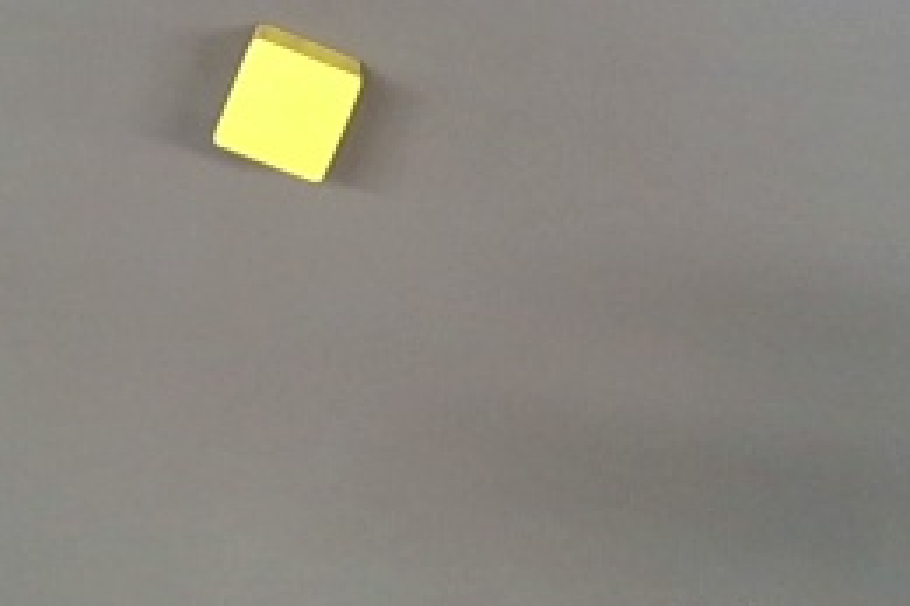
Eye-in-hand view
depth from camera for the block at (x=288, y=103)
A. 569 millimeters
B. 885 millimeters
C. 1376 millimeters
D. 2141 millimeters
A

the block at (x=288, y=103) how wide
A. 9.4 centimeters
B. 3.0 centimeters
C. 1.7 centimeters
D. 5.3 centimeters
D

